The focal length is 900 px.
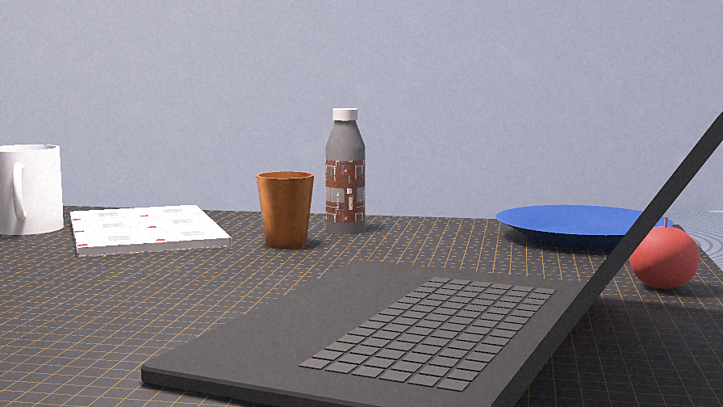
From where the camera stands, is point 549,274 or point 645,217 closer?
point 645,217

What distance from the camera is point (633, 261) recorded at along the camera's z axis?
828 mm

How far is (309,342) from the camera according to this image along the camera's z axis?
634 mm

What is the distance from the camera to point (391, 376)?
56.4cm

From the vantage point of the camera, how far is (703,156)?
1.395ft

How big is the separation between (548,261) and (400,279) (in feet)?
0.677

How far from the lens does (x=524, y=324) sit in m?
0.678

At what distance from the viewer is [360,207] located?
1.091 meters

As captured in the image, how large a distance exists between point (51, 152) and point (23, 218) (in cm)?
8.9

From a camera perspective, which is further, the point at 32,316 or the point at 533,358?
the point at 32,316

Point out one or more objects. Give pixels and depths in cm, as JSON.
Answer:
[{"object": "cup", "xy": [285, 207], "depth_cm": 99.3}, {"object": "book", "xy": [145, 230], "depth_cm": 105.6}, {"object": "mug", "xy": [30, 190], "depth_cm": 108.1}, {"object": "laptop", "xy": [404, 330], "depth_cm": 66.0}]

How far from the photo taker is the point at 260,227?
1134mm

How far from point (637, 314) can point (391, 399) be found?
1.000 feet

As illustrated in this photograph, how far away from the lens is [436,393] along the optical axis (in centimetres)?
53.8

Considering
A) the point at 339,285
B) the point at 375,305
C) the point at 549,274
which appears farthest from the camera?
the point at 549,274

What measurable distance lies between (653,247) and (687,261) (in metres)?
0.031

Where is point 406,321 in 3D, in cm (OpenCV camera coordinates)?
(3.4, 8.9, 68.1)

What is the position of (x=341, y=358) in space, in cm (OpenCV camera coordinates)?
(-1.3, 10.3, 59.9)
